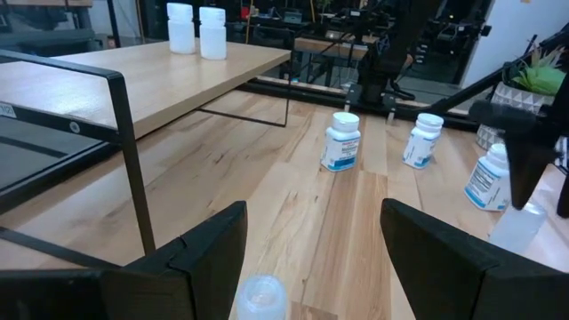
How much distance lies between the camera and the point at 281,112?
0.660 meters

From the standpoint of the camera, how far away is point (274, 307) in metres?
0.179

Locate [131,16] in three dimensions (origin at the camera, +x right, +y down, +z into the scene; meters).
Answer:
(-1.802, -1.690, 3.291)

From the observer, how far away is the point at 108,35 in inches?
128.17

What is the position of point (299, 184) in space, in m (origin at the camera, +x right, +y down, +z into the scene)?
(0.017, 0.031, 0.410)

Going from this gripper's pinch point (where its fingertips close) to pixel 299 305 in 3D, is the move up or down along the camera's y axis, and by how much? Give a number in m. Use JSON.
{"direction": "down", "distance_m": 0.103}

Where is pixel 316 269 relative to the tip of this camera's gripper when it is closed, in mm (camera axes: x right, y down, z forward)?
(19, 86, 172)

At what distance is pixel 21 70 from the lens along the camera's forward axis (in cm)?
25.3

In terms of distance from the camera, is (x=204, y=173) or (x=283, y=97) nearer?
(x=204, y=173)

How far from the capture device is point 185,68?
1.086 ft

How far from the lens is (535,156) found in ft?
0.872

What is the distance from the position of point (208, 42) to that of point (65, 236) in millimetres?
273

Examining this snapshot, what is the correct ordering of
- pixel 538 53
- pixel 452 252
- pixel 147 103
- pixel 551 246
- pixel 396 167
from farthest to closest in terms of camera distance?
pixel 538 53, pixel 396 167, pixel 551 246, pixel 147 103, pixel 452 252

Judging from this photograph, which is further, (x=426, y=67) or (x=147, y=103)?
(x=426, y=67)

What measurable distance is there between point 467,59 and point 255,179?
3.975 metres

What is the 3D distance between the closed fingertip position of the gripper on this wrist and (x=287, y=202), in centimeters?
26.5

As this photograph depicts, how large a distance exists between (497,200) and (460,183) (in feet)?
0.229

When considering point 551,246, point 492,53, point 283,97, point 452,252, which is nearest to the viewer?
point 452,252

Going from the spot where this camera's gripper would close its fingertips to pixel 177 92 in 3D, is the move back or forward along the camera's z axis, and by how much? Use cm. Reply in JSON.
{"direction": "forward", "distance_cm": 14.2}

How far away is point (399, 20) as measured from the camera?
1.851ft

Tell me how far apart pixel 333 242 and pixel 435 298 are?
0.249 m

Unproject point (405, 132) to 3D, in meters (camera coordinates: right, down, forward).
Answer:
(0.258, -0.067, 0.625)

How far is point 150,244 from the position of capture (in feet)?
0.741

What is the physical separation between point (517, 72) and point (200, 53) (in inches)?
22.77

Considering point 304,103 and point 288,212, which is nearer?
point 288,212

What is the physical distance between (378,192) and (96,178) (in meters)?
0.383

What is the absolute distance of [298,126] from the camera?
594mm
